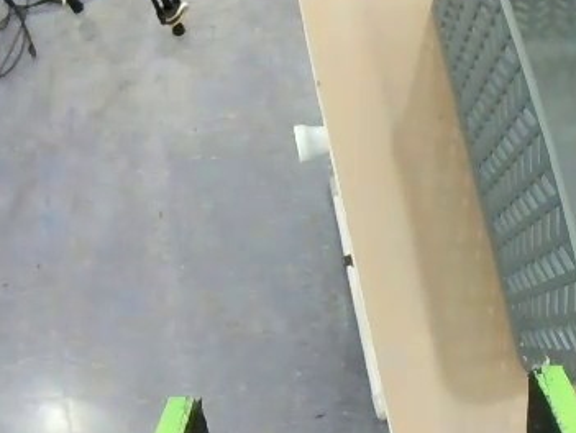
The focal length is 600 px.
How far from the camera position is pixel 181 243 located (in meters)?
1.270

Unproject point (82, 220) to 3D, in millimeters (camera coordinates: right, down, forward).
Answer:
(-466, 9, 1295)

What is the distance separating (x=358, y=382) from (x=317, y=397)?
9.0 centimetres

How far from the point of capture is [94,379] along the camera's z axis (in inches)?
47.62

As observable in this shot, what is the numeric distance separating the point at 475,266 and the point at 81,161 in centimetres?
115.6

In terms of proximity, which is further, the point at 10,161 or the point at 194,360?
the point at 10,161

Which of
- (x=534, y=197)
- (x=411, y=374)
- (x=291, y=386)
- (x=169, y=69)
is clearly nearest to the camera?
(x=534, y=197)

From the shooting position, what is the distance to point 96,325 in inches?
48.74

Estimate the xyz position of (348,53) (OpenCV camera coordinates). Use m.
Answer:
(0.040, -0.111, 0.393)

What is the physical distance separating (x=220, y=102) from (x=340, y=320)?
1.835 ft

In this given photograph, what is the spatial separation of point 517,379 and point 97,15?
1406 mm

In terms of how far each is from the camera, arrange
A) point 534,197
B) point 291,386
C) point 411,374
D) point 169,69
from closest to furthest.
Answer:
point 534,197 < point 411,374 < point 291,386 < point 169,69

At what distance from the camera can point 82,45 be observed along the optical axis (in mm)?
1407

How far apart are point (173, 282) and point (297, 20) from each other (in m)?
0.681

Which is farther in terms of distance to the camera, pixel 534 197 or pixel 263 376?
pixel 263 376

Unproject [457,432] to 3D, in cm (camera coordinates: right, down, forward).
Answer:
(9.8, 13.0, 33.1)

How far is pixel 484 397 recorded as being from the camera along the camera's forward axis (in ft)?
1.098

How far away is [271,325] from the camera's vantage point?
121.9 cm

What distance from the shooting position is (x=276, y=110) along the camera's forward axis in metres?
1.334

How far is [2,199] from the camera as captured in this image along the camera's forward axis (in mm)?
1321

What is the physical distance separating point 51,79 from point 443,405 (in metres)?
1.339

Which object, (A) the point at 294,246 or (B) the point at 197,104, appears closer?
(A) the point at 294,246

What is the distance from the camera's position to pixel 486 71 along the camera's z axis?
0.309m
